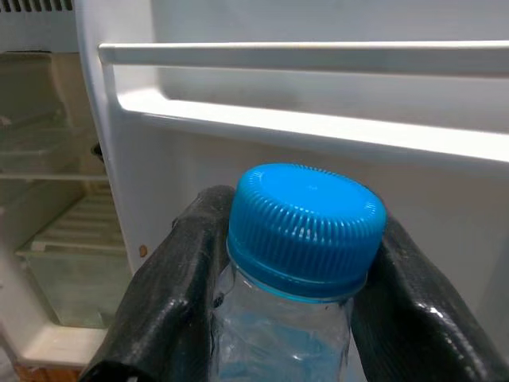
the blue cap seen at (306,231) camera depth - 2 inches
